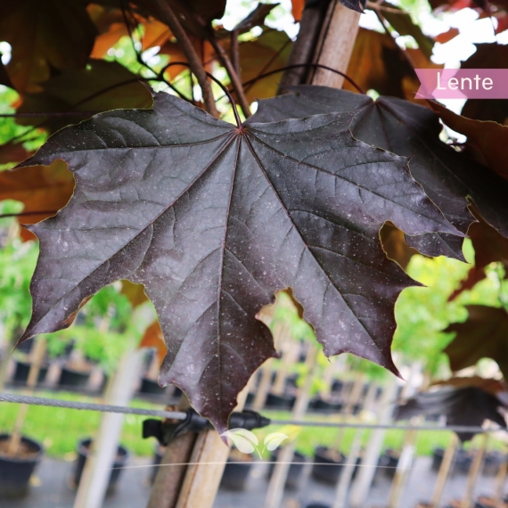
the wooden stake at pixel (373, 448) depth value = 5.10 meters
